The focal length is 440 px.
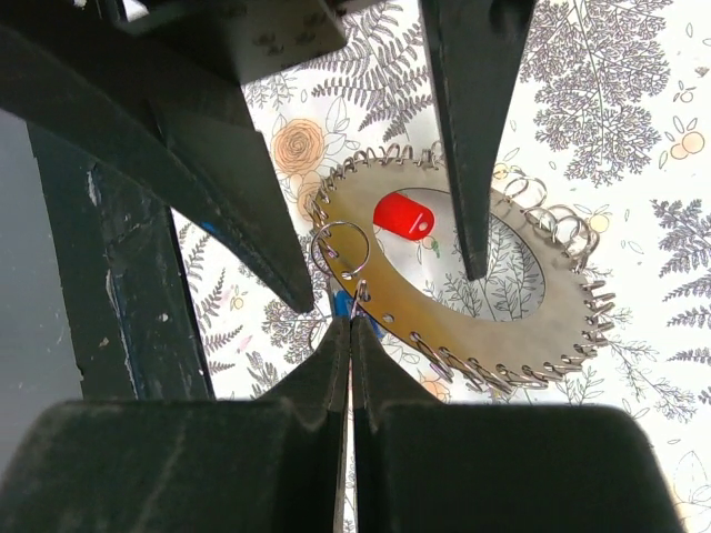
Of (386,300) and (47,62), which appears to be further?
(386,300)

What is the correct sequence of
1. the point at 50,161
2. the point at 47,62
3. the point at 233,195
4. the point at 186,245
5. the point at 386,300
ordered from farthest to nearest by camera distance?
the point at 50,161 > the point at 186,245 > the point at 386,300 > the point at 233,195 > the point at 47,62

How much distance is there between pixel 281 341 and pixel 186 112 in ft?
0.697

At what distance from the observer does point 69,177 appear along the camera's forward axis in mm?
373

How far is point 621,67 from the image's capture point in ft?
0.777

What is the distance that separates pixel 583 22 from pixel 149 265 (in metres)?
0.334

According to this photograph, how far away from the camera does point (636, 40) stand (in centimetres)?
23.5

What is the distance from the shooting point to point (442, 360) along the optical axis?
0.492 ft

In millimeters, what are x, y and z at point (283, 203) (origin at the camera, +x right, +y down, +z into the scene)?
(-24, -22, 143)

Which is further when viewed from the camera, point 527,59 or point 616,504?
point 527,59

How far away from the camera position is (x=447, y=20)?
0.250 feet

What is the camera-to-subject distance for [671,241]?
0.737ft

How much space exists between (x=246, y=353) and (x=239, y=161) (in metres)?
0.209

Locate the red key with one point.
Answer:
[402, 217]

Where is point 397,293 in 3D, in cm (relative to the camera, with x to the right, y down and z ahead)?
(1.5, 0.8, 16.1)

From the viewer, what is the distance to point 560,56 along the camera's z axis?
0.812 ft

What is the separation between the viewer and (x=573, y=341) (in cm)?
17.9

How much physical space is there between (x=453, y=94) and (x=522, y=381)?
0.109m
